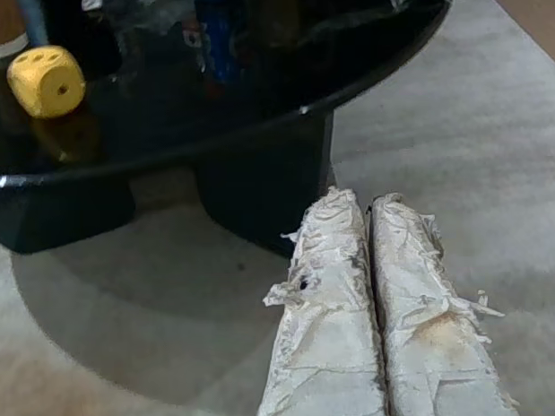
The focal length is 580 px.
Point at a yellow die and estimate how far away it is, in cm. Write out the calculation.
Position in the image: (44, 73)
Endpoints: (31, 49), (63, 114)
Size in the image = √((63 − 31)² + (114 − 49)²) = 72 px
Actual size ≈ 6.6 cm
Depth = focal length × actual size ÷ size in the image = 580 × 6.6 ÷ 72 = 53.2 cm
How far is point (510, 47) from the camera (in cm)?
146.5
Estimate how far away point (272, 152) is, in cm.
81.5
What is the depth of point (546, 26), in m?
1.54
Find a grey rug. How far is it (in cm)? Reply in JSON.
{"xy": [23, 383], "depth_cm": 85.7}
